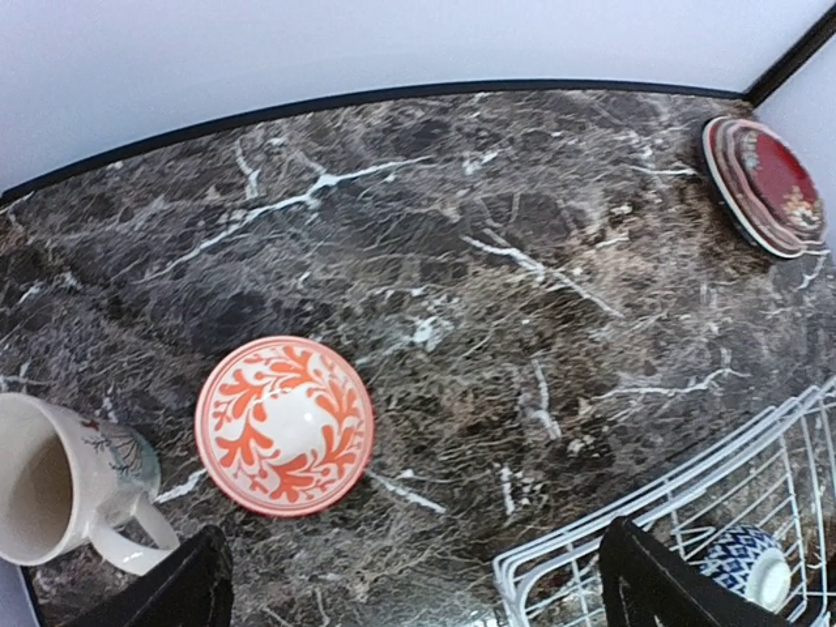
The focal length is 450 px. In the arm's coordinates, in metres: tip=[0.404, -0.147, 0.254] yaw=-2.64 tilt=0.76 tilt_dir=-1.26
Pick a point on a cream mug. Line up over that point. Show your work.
Cream mug: pixel (76, 476)
Going straight down, the gripper lands at: (358, 489)
Gap right in the image ≈ -0.148 m
Gap up in the image ≈ 0.002 m
Image right, in the arm's axes = (cos(yaw), sin(yaw)) = (cos(-2.64), sin(-2.64)) = (-0.877, -0.481)
Image up, in the arm's axes = (-sin(yaw), cos(yaw)) = (0.481, -0.877)
Move = gap right · image right + gap up · image up = -0.148 · (-0.877, -0.481) + 0.002 · (0.481, -0.877) = (0.131, 0.069) m
New position = tip + move = (0.404, -0.147) + (0.131, 0.069) = (0.535, -0.078) m
Length of the move = √(0.131² + 0.069²) = 0.148 m
Lined up before moving (within 0.02 m)? 0.148 ≥ 0.02, so no
